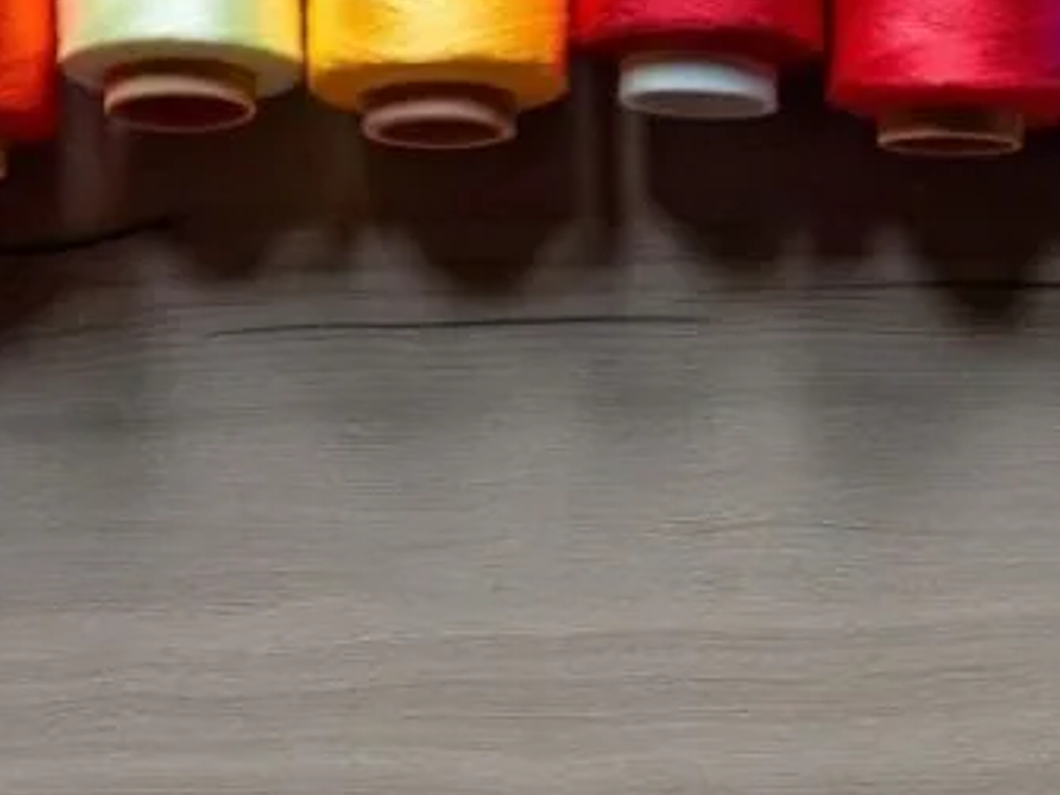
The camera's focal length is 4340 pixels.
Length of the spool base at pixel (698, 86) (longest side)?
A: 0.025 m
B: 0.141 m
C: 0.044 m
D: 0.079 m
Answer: A
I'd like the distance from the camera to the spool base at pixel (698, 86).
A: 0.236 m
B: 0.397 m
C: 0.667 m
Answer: C
